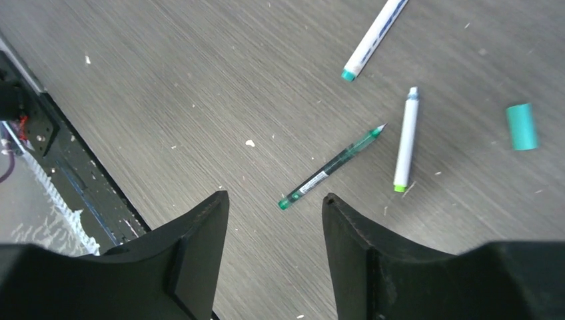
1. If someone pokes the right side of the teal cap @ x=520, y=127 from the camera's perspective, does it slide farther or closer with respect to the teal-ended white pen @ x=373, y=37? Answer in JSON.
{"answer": "closer"}
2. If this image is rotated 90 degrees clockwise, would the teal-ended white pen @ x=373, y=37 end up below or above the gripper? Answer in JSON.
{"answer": "below"}
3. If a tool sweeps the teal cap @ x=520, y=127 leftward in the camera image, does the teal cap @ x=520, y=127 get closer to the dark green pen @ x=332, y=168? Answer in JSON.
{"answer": "yes"}
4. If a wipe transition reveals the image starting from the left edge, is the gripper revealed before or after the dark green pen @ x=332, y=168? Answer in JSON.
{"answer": "before"}
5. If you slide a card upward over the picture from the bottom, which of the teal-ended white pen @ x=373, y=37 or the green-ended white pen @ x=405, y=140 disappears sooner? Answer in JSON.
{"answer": "the green-ended white pen"}
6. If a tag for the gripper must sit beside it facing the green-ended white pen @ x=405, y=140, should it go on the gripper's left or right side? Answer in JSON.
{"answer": "right"}
